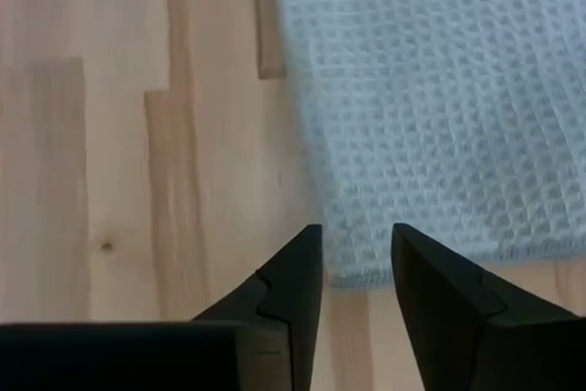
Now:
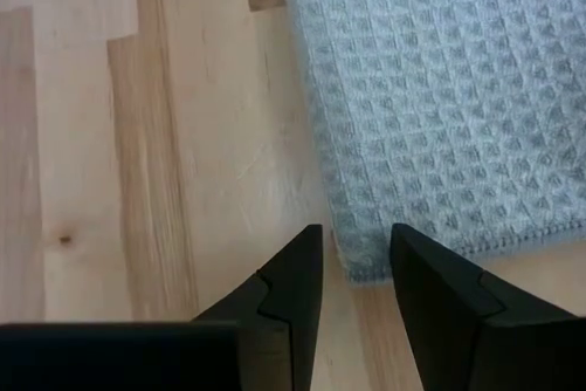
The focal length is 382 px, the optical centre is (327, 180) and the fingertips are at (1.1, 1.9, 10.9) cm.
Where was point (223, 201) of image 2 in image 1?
[233, 223]
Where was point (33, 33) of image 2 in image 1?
[84, 81]
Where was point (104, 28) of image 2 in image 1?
[143, 81]
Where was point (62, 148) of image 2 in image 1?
[106, 173]
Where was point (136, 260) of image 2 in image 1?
[162, 264]
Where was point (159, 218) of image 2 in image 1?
[182, 231]
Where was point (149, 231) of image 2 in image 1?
[173, 241]
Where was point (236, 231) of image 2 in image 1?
[241, 245]
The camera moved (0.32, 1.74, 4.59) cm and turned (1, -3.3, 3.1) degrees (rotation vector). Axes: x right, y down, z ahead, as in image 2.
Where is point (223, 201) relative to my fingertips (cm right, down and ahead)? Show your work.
Same point in image 1: (233, 223)
Lens distortion: small
With the camera's turn undone = (233, 223) rotated by (-1, 3.3, -3.1) degrees = (258, 234)
Disparity in x = 258 - 223 = 35 px
Pixels from centre = 258 - 327 = -69 px
Depth = (focal length * move right - pixels from centre * move ahead) / disparity = (382 * 0.32 - (-69) * 4.59) / 35 = (122.24 - (-316.71)) / 35 = 438.95 / 35 = 12.5 cm
Right of the camera = (x - centre x) * depth / focal length = (223 - 327) * 12.5 / 382 = -3.4 cm
Down from the camera = (y - centre y) * depth / focal length = (201 - 180) * 12.5 / 382 = 0.7 cm
From the fingertips = (right, down, depth) - fingertips = (-3.4, 0.7, 12.5) - (1.1, 1.9, 10.9) = (-4.5, -1.2, 1.6) cm
Between the fingers? no
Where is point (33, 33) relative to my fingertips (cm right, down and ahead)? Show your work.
Same point in image 1: (84, 81)
Lens distortion: small
With the camera's turn undone = (84, 81) rotated by (-1, 3.3, -3.1) degrees = (110, 103)
Disparity in x = 110 - 33 = 77 px
Pixels from centre = 110 - 327 = -217 px
Depth = (focal length * move right - pixels from centre * move ahead) / disparity = (382 * 0.32 - (-217) * 4.59) / 77 = (122.24 - (-996.03)) / 77 = 1118.27 / 77 = 14.5 cm
Right of the camera = (x - centre x) * depth / focal length = (33 - 327) * 14.5 / 382 = -11.2 cm
Down from the camera = (y - centre y) * depth / focal length = (33 - 180) * 14.5 / 382 = -5.6 cm
From the fingertips = (right, down, depth) - fingertips = (-11.2, -5.6, 14.5) - (1.1, 1.9, 10.9) = (-12.3, -7.5, 3.6) cm
Between the fingers? no
